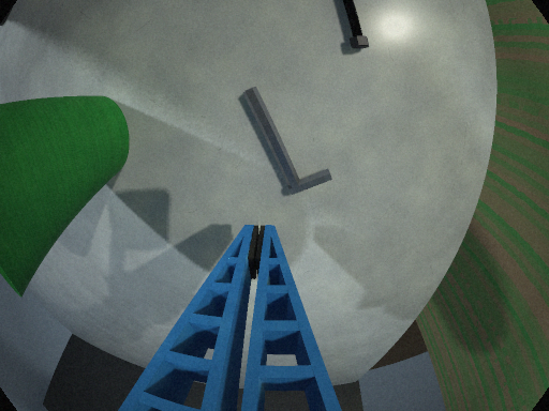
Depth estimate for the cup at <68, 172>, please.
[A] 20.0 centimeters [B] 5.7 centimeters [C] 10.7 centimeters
[B]
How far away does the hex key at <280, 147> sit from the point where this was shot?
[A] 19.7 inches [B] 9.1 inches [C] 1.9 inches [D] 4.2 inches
[D]
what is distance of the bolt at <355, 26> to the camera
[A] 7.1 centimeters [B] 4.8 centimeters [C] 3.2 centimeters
[A]
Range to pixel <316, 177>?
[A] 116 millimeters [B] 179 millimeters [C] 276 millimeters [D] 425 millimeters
[A]
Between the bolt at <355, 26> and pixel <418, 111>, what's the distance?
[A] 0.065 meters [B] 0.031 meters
[A]
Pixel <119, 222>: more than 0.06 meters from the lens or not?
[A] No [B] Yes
[B]
